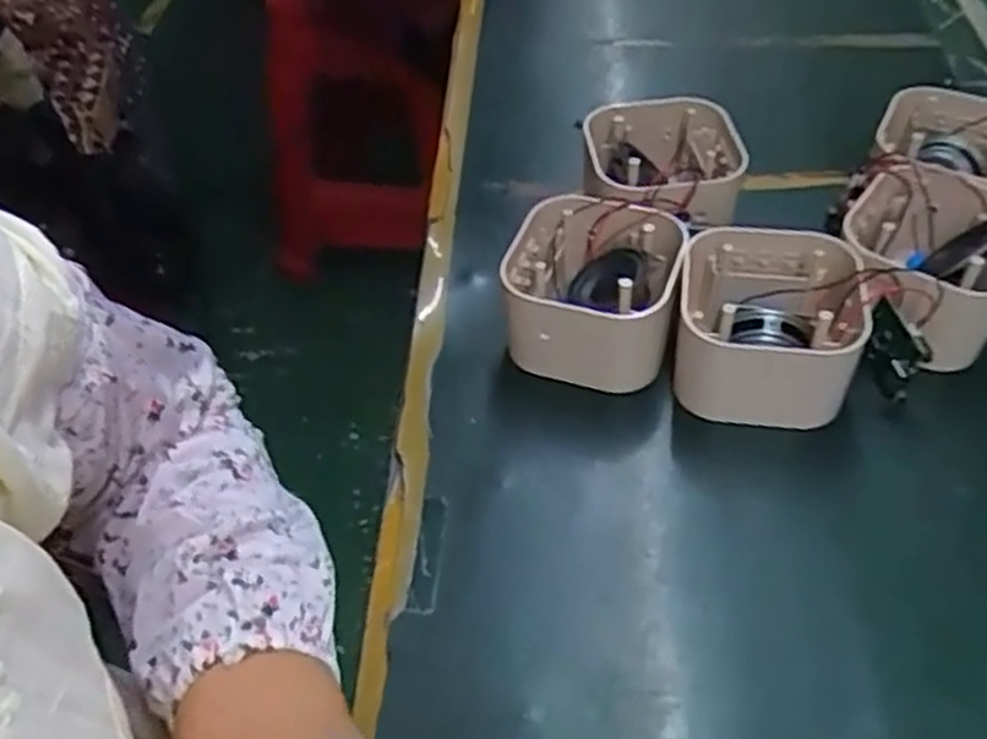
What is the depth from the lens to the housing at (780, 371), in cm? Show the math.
Edge pixels: (772, 228), (772, 428)
Actual size across the line of sight ≈ 10.5 cm
Apparent size = 428 - 228 = 200 px
Focal length ≈ 890 px
Distance = focal length × actual size / apparent size = 890 × 10.5 / 200 = 46.7 cm
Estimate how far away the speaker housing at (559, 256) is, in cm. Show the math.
Edge pixels: (607, 199), (569, 384)
Actual size across the line of sight ≈ 10.4 cm
Apparent size = √((607 - 569)² + (384 - 199)²) = 189 px
Distance = focal length × actual size / apparent size = 890 × 10.4 / 189 = 49.0 cm
